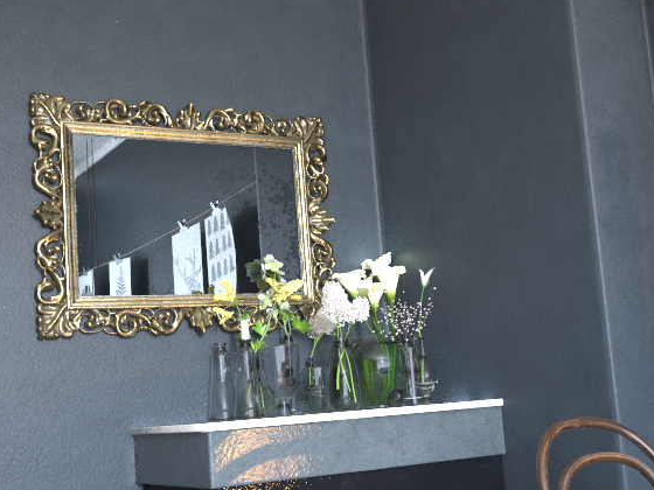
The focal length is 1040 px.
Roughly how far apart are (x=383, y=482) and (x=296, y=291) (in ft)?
2.79

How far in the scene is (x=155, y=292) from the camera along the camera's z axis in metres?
3.35

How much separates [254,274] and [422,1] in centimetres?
112

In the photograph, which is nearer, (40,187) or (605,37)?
(605,37)

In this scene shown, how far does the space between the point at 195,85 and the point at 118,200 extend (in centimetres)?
51

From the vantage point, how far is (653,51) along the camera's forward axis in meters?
3.09

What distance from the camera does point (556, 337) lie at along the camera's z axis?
3.01m

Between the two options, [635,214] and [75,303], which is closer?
[635,214]

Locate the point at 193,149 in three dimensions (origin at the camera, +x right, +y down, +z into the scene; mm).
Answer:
(-449, -320, 3504)

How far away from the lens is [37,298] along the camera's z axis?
3.15 meters

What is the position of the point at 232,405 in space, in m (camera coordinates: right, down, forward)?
(-0.30, 0.52, 3.34)

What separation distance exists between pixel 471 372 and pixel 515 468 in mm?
353

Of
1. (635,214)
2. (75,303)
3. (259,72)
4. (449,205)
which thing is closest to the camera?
(635,214)

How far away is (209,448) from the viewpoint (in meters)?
2.73

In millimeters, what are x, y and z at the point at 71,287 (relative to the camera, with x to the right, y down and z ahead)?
(-785, 132, 3212)

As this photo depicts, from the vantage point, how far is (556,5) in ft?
9.92

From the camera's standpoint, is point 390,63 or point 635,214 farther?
point 390,63

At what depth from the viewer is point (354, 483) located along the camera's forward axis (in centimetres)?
295

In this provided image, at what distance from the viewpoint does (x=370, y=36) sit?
3926mm

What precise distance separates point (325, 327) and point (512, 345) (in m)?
0.66

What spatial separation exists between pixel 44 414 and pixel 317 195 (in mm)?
1221

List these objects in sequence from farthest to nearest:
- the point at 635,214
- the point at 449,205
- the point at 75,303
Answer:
the point at 449,205
the point at 75,303
the point at 635,214

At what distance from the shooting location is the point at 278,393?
10.8ft
